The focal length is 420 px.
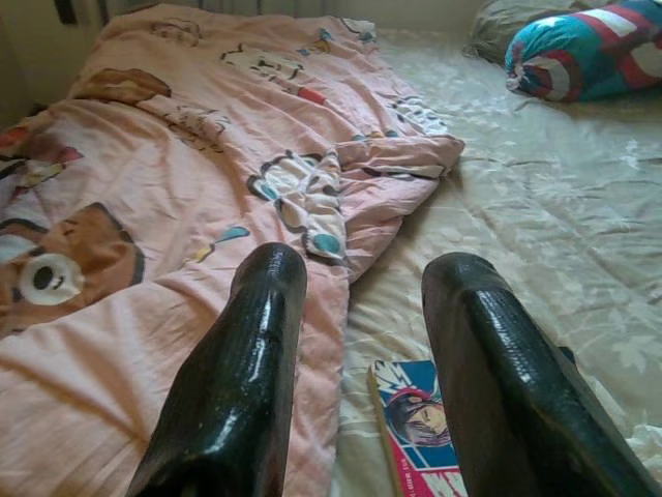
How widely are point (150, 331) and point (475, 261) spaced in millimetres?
206

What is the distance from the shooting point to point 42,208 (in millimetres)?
359

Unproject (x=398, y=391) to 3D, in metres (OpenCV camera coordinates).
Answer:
(0.043, 0.095, 0.271)

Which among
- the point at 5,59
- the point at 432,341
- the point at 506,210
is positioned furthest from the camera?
the point at 5,59

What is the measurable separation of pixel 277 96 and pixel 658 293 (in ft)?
1.692

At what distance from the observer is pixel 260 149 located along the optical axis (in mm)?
487

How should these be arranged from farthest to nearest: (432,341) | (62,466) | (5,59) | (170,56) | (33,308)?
(5,59) → (170,56) → (33,308) → (62,466) → (432,341)

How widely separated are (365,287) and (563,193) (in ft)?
1.116

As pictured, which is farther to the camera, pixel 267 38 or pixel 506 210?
pixel 267 38

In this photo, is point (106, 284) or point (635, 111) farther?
point (635, 111)

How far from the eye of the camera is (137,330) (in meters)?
0.235

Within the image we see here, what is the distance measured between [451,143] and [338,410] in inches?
14.54

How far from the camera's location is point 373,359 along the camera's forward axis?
29.8 centimetres

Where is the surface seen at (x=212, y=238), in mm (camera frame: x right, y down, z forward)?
(-105, -7, 360)

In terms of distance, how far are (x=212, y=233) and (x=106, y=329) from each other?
0.149 meters

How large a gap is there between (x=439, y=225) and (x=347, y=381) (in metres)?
0.235

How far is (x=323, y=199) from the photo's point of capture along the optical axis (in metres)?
0.380

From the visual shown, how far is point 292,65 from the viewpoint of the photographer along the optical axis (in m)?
0.727

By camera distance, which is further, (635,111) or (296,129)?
(635,111)

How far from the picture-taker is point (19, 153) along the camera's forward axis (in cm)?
48.7

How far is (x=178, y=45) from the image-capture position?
718mm

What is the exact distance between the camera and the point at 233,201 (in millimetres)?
413

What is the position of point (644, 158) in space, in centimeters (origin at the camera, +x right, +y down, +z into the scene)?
(49.7, -14.0, 65.8)
